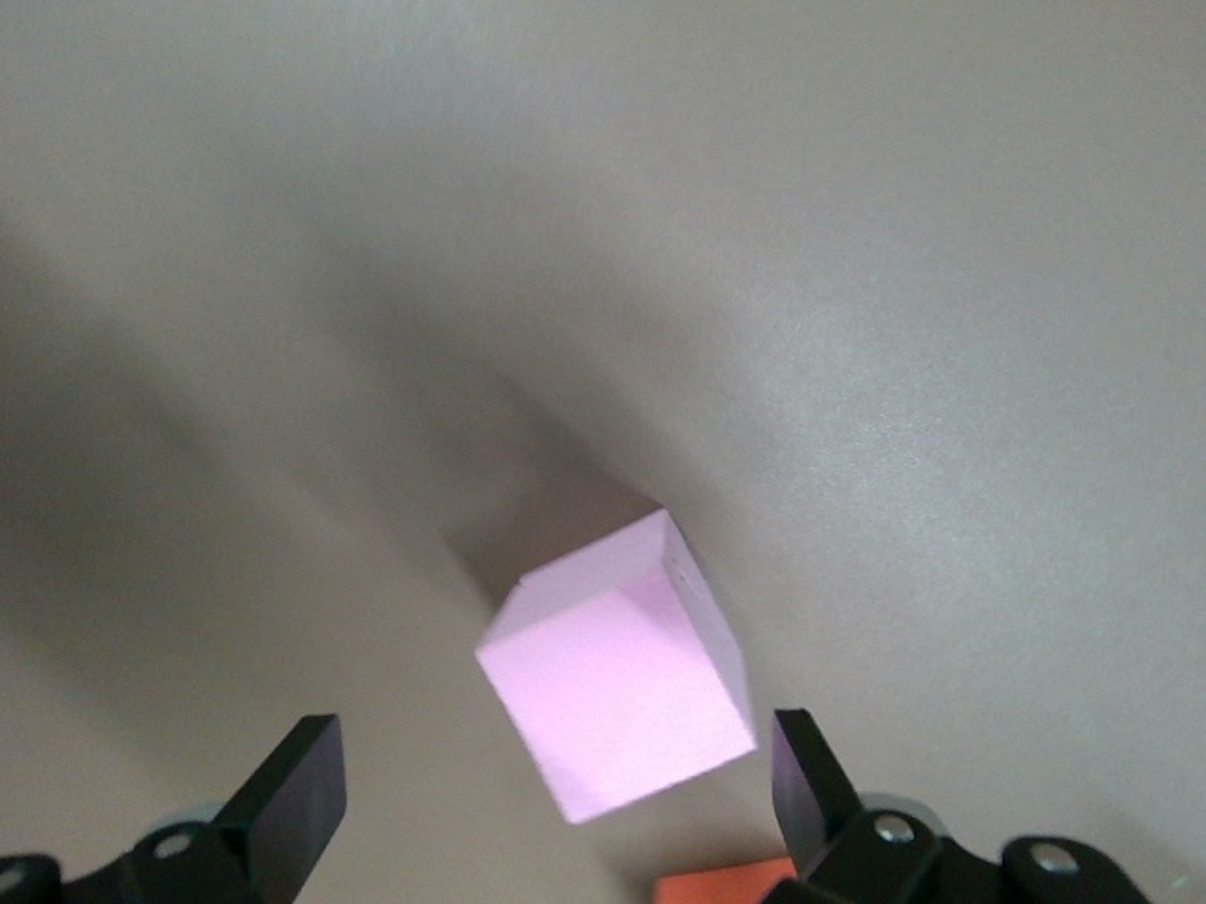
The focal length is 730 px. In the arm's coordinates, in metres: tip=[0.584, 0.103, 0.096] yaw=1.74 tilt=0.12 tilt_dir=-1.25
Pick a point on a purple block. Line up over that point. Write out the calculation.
Purple block: at (609, 654)
Where the gripper would land: (584, 648)
Offset right in the picture ≈ 0.007 m
Offset up in the picture ≈ -0.001 m
Picture right, in the arm's axes = (cos(yaw), sin(yaw)) = (cos(1.74), sin(1.74)) = (-0.168, 0.986)
Picture up, in the arm's axes = (-sin(yaw), cos(yaw)) = (-0.986, -0.168)
Move = offset right × picture right + offset up × picture up = 0.007 × (-0.168, 0.986) + (-0.001) × (-0.986, -0.168) = (0.000, 0.007) m
New position = tip + move = (0.584, 0.103) + (0.000, 0.007) = (0.584, 0.110) m
Distance to move = √(0.000² + 0.007²) = 0.007 m
Lined up before moving (within 0.02 m)? 0.007 < 0.02, so yes
